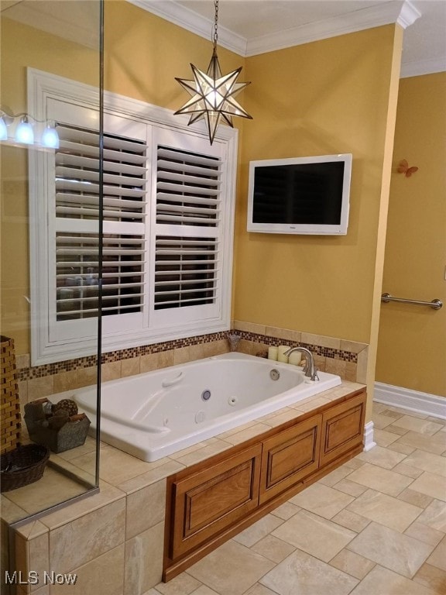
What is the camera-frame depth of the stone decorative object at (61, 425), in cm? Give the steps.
Edge pixels: (24, 420), (90, 421)
Real span parallel to the image plane ≈ 27.7 cm
Apparent span = √((90 − 24)² + (421 − 420)²) = 66 px
Focal length ≈ 510 px
Distance from the camera = focal length × real span ÷ apparent span = 510 × 27.7 ÷ 66 = 214.0 cm
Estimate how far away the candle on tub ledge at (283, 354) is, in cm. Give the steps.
Edge pixels: (283, 345), (283, 363)
Real span parallel to the image plane ≈ 13.3 cm
Apparent span = 363 − 345 = 18 px
Distance from the camera = focal length × real span ÷ apparent span = 510 × 13.3 ÷ 18 = 376.8 cm
